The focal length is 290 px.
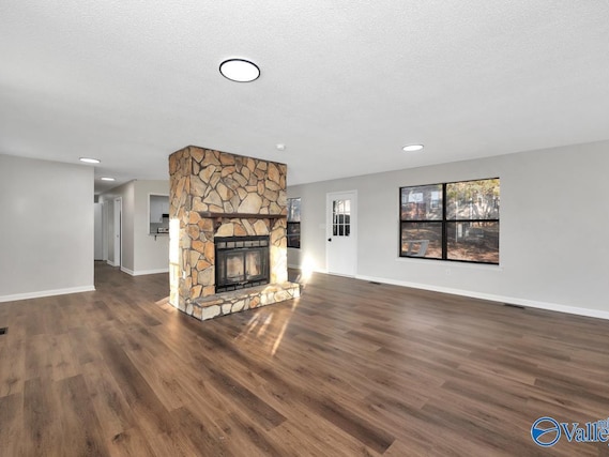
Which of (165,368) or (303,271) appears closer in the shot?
(165,368)

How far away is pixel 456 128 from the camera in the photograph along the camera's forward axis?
11.1 feet

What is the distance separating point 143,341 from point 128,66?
2.59 metres

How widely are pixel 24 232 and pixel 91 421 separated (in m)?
4.51

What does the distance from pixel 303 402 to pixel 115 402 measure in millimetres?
1315

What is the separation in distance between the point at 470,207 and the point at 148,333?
5274 mm

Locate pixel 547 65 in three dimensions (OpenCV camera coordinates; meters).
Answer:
(1.66, -1.12, 2.03)

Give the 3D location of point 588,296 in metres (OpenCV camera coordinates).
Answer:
(3.84, 0.93, 4.03)

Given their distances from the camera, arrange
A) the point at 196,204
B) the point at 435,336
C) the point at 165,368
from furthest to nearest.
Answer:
the point at 196,204, the point at 435,336, the point at 165,368

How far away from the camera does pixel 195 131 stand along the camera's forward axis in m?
3.37

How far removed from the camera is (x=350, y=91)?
2400 millimetres

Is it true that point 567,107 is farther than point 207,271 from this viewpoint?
No

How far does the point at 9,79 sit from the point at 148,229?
5.42 meters

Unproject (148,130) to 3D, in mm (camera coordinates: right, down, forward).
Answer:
(-1794, -1128, 3318)

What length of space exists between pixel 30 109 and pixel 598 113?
555 centimetres

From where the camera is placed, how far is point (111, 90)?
2.33 meters

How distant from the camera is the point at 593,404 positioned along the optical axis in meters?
2.09

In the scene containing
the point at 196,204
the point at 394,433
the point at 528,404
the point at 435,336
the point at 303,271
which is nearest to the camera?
the point at 394,433

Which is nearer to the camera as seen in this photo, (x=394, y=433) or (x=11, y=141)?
(x=394, y=433)

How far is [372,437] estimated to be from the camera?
173 centimetres

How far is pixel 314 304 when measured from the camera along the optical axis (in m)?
4.55

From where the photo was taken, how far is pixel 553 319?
3891 mm

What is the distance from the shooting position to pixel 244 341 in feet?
10.1
